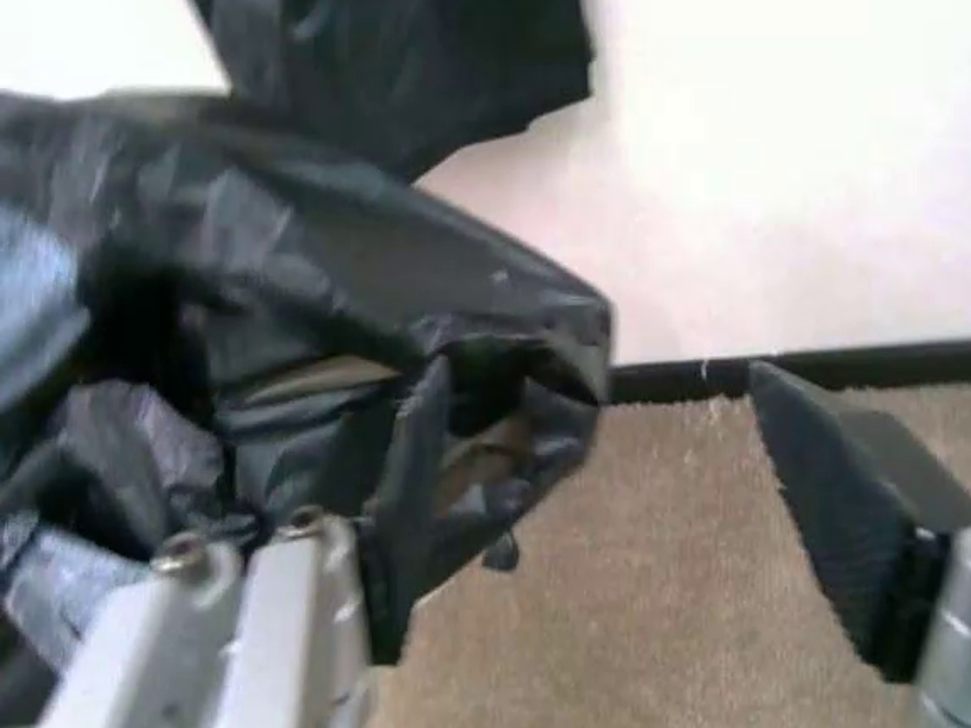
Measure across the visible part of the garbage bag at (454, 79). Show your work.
Physical size ≈ 27.1 cm
Opposite edges: (230, 79), (588, 79)
Size in pixels = 588 - 230 = 358 px
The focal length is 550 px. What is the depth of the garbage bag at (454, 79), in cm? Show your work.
Depth = focal length * physical size / size in pixels = 550 * 27.1 / 358 = 41.6 cm
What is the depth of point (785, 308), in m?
0.577
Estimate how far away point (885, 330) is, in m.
0.576
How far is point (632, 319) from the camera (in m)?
0.626
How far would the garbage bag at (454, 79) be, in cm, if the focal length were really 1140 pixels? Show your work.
Depth = focal length * physical size / size in pixels = 1140 * 27.1 / 358 = 86.3 cm
